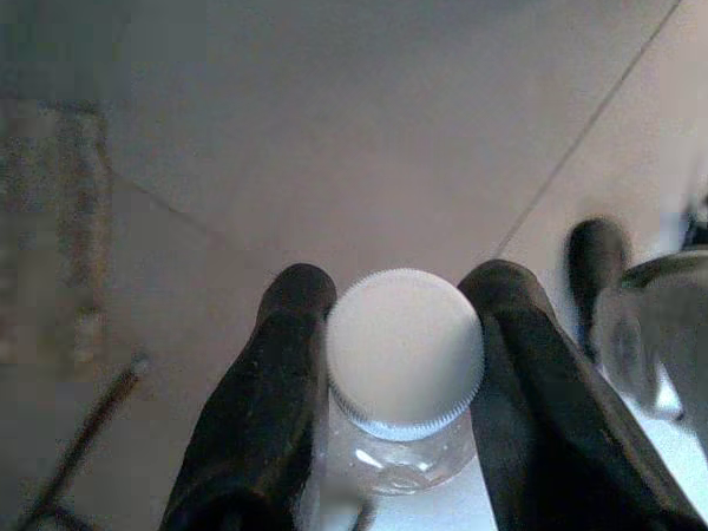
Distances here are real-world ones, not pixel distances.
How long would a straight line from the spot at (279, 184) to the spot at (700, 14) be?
Roughly 0.517 m in a straight line.
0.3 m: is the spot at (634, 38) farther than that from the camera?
Yes
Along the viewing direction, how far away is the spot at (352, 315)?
0.083 m from the camera.
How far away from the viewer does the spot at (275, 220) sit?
Depth: 0.647 m.
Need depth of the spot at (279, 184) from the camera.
It's about 0.635 m away.
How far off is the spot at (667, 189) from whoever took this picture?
I'd say 0.545 m.
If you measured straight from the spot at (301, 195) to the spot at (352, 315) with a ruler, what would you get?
Looks like 0.562 m.
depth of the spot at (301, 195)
The depth is 0.631 m.
